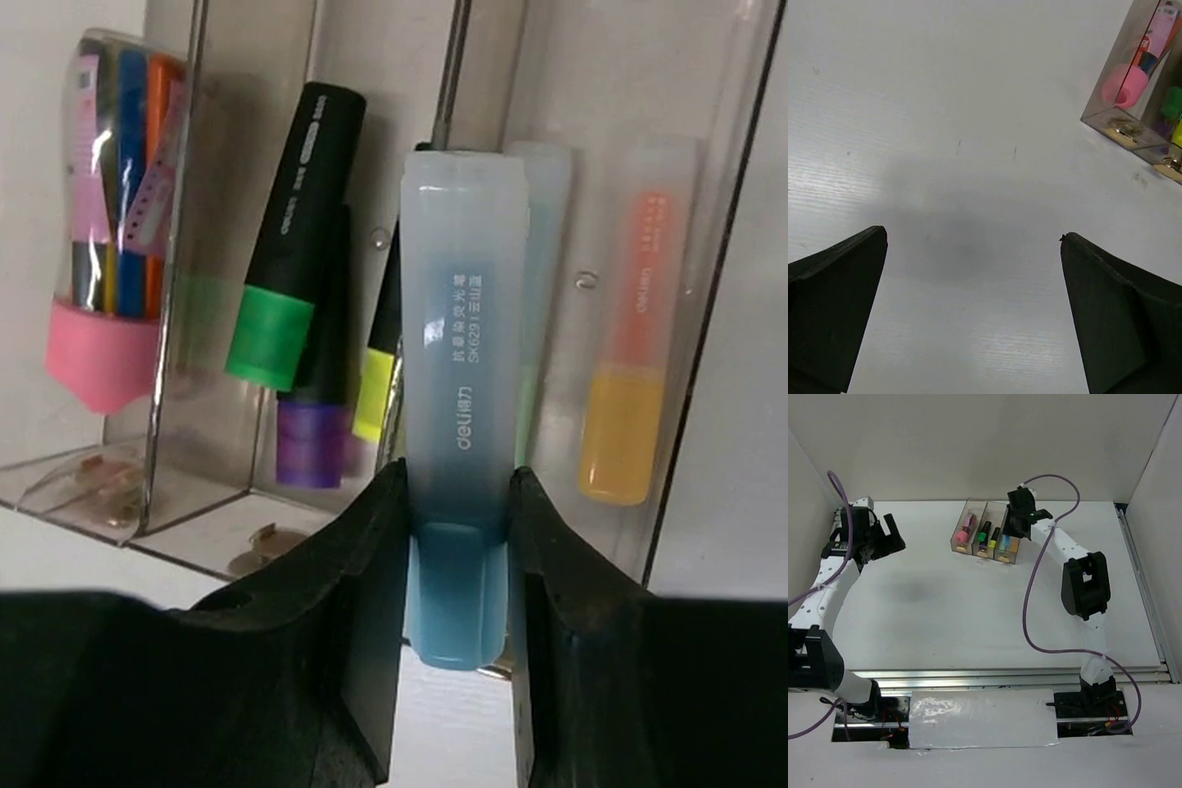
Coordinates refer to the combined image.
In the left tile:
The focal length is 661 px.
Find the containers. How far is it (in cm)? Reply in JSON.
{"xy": [723, 251], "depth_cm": 21.5}
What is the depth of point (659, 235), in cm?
21.3
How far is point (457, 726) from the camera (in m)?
0.258
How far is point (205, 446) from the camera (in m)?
0.272
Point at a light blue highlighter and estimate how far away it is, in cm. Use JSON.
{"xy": [465, 335], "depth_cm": 12.6}
